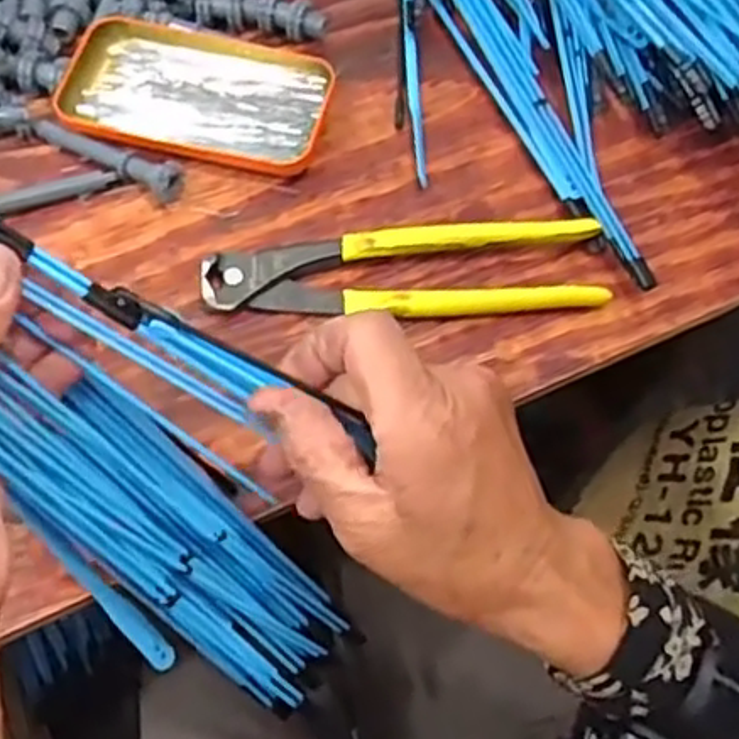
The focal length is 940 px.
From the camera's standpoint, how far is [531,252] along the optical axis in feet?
1.662

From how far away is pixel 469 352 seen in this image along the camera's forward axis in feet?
1.598

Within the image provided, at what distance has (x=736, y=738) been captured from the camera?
0.353 metres

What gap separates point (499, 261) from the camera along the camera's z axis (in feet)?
1.663

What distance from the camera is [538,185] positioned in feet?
1.726

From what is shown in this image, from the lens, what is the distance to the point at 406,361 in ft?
1.061

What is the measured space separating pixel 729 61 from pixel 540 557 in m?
0.321

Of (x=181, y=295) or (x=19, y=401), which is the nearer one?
(x=19, y=401)

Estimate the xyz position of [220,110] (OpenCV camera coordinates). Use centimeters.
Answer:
(-8.6, -15.0, 54.6)

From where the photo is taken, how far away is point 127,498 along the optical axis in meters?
0.391

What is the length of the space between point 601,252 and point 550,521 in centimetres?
20.0

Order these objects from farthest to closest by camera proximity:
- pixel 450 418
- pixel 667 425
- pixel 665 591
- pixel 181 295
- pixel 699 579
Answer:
pixel 667 425 → pixel 699 579 → pixel 181 295 → pixel 665 591 → pixel 450 418

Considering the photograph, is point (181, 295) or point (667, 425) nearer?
point (181, 295)

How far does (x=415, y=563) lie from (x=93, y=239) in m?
0.281

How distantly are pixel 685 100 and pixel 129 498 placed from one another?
1.227 ft

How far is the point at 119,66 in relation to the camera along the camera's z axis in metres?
0.557

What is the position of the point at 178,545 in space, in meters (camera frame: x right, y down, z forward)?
(-0.081, 0.074, 0.408)

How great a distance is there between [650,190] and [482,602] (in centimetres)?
29.0

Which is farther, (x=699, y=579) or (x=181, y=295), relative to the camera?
(x=699, y=579)

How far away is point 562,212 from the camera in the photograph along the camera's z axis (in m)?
0.516

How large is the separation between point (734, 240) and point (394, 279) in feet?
0.631

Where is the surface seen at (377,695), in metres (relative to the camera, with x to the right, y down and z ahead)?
(0.006, 0.224, 0.658)

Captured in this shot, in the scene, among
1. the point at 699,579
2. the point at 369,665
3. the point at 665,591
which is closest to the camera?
the point at 665,591
